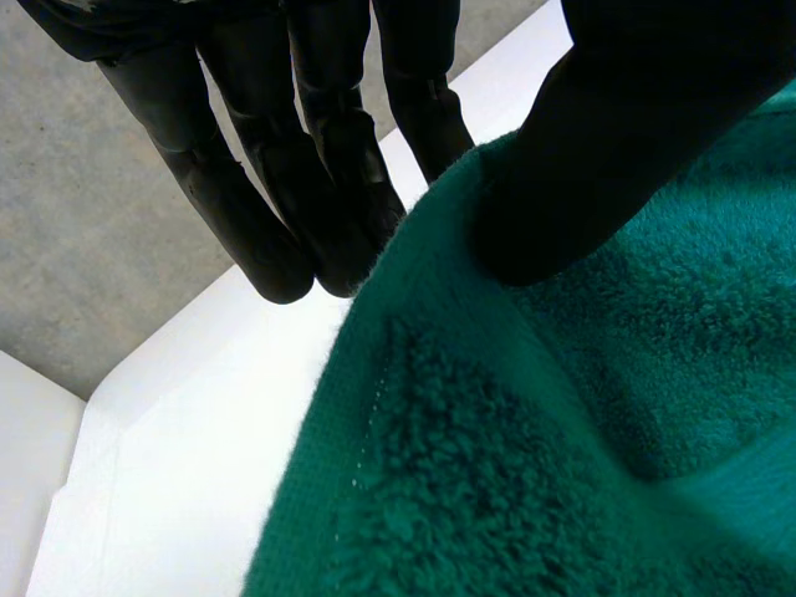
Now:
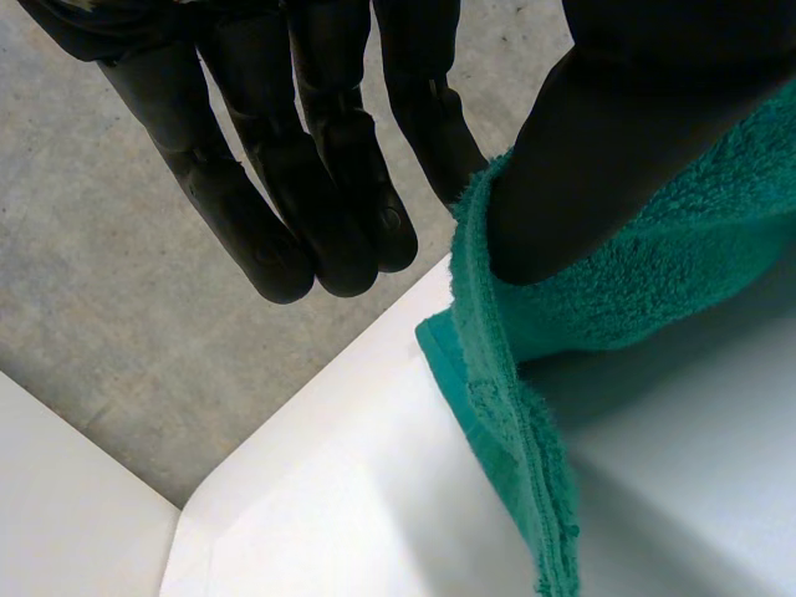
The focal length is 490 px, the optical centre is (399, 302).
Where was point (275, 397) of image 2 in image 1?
[182, 292]
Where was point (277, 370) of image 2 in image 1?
[184, 264]
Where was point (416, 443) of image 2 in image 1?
[318, 347]
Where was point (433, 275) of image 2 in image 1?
hidden
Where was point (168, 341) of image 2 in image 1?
[58, 230]
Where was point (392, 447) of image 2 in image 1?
[296, 350]
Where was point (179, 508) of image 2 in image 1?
[84, 399]
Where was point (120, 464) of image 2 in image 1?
[13, 357]
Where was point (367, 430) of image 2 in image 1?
[274, 332]
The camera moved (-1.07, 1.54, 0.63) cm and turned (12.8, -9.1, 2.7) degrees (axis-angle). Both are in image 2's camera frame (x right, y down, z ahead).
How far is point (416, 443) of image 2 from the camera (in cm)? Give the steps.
Same point in image 1: (318, 347)
Lens distortion: small
With the camera's turn undone = (318, 347) rotated by (-12.8, 9.1, -2.7) degrees = (400, 463)
Shift in y = 463 − 443 = 20 px
Pixels from centre = 463 − 302 = 161 px
Depth = (focal length × move down − pixels from centre × move ahead) ÷ shift = (490 × 1.54 − 161 × 0.63) ÷ 20 = (754.6 − 101.43) ÷ 20 = 653.17 ÷ 20 = 32.7 cm
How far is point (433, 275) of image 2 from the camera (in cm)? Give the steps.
Same point in image 1: hidden, so can't triangulate
Depth by eye ≈ 58.7 cm
